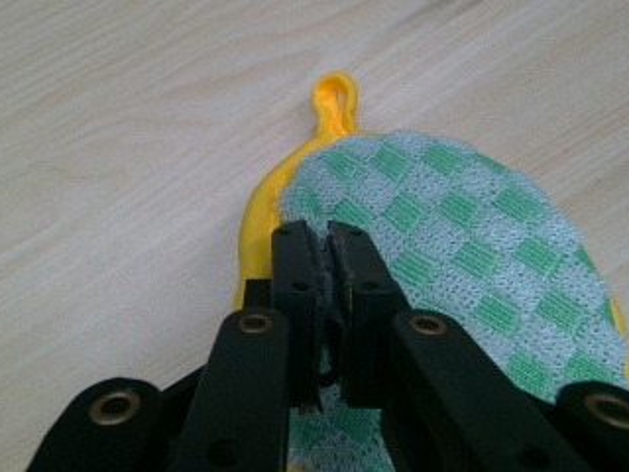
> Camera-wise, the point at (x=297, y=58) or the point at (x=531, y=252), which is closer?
point at (x=531, y=252)
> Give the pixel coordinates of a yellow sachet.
Not in view.
